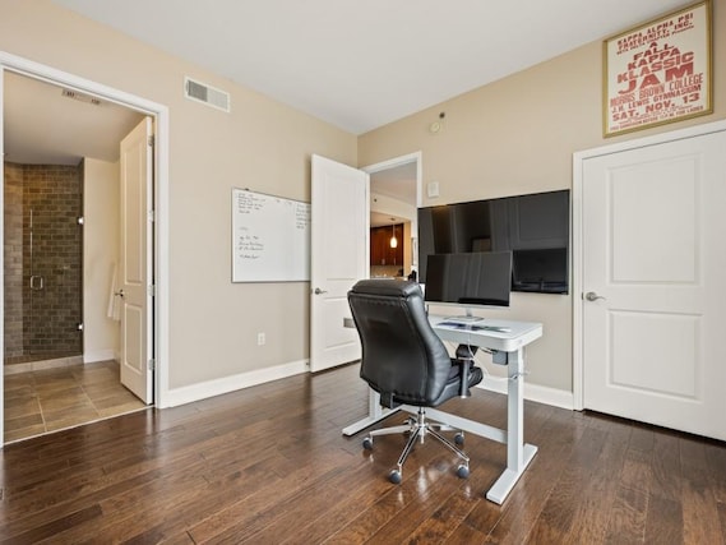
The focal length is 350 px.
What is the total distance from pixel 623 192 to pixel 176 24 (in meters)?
3.45

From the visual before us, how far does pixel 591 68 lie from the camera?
2.61 m

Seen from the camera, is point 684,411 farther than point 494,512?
Yes

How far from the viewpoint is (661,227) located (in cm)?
231

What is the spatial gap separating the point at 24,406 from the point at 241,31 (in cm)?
342

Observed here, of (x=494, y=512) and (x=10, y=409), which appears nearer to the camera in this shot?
(x=494, y=512)

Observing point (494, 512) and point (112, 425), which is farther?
point (112, 425)

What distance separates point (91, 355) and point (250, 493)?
3.93 metres

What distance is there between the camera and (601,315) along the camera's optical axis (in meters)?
2.56

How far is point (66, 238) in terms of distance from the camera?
4650mm

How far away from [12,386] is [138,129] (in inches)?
108

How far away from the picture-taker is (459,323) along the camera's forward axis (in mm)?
2278

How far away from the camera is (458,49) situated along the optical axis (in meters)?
2.72

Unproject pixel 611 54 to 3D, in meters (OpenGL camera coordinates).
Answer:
(1.85, 1.62, -2.51)

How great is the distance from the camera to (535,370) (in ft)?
9.51

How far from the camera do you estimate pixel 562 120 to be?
2.75 meters

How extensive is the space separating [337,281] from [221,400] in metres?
1.68

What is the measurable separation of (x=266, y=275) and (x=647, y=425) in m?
3.38

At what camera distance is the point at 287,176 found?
3778mm

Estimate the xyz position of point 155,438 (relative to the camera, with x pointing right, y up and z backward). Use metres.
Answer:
(-1.37, -1.10, -2.36)

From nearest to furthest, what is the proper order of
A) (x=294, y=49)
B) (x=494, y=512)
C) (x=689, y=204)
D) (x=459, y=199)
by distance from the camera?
(x=494, y=512)
(x=689, y=204)
(x=294, y=49)
(x=459, y=199)

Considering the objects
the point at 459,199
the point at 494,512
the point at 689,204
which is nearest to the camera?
the point at 494,512

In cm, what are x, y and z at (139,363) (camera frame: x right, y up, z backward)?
(-191, -78, -308)
